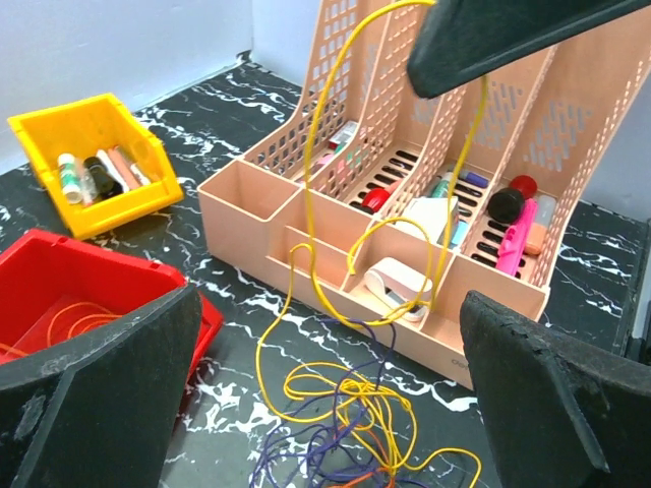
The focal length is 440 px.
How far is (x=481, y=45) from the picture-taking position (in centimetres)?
13.7

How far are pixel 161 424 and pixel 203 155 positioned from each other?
21.14 inches

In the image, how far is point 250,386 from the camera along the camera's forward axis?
38.0 cm

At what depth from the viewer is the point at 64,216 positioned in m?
0.444

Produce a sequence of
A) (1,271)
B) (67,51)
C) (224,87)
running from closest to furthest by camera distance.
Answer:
(1,271) → (67,51) → (224,87)

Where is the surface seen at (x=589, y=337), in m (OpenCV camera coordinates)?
(0.271, 0.096, 0.442)

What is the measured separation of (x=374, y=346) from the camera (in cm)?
41.8

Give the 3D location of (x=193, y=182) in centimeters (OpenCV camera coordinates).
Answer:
(-16.9, -7.9, 57.0)

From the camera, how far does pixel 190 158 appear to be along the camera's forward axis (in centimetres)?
60.5

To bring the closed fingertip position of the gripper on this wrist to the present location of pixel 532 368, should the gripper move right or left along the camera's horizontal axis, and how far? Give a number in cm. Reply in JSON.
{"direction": "right", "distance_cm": 4.5}

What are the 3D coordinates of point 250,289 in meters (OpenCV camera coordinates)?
(-0.077, 0.047, 0.455)

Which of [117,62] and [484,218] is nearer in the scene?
[484,218]

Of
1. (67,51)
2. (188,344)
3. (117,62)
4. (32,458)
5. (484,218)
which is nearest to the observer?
(32,458)

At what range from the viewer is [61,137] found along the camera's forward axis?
21.47 inches

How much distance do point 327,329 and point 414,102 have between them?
0.345 meters

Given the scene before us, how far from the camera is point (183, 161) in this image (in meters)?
0.599

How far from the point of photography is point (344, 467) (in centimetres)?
33.9

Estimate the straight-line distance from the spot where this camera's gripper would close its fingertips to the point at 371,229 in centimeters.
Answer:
26.4

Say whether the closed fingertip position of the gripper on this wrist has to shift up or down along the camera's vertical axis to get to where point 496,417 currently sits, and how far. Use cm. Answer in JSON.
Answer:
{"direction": "down", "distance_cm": 2.7}

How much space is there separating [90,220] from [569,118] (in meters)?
0.545

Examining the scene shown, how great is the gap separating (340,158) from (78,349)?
42.1cm

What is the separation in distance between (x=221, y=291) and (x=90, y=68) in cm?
40.7

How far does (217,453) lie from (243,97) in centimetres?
57.2

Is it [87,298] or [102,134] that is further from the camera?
[102,134]

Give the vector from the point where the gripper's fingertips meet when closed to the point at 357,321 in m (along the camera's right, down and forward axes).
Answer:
(0.030, 0.055, 0.269)

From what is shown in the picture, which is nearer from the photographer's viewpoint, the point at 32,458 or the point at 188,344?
the point at 32,458

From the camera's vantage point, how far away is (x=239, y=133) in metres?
0.658
